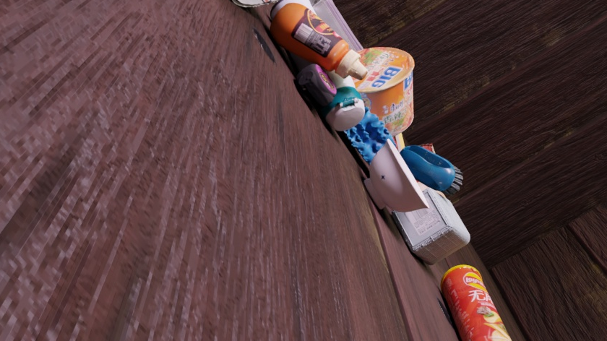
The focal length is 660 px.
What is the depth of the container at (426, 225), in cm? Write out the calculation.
Opposite edges: (423, 188), (460, 249)
Actual span across the line of sight ≈ 11.6 cm
Span in the image = √((460 − 423)² + (249 − 188)²) = 71 px
Depth = focal length × actual span ÷ span in the image = 660 × 11.6 ÷ 71 = 107.8 cm
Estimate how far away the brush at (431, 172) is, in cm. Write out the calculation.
Opposite edges: (400, 153), (461, 185)
Actual span across the line of sight ≈ 11.8 cm
Span in the image = √((461 − 400)² + (185 − 153)²) = 69 px
Depth = focal length × actual span ÷ span in the image = 660 × 11.8 ÷ 69 = 112.9 cm
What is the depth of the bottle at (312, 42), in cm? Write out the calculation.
Opposite edges: (286, 0), (362, 79)
Actual span across the line of sight ≈ 15.5 cm
Span in the image = √((362 − 286)² + (79 − 0)²) = 110 px
Depth = focal length × actual span ÷ span in the image = 660 × 15.5 ÷ 110 = 93.0 cm
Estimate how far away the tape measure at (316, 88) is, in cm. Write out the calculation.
Opposite edges: (302, 68), (331, 101)
Actual span across the line of sight ≈ 6.0 cm
Span in the image = √((331 − 302)² + (101 − 68)²) = 44 px
Depth = focal length × actual span ÷ span in the image = 660 × 6.0 ÷ 44 = 90.0 cm
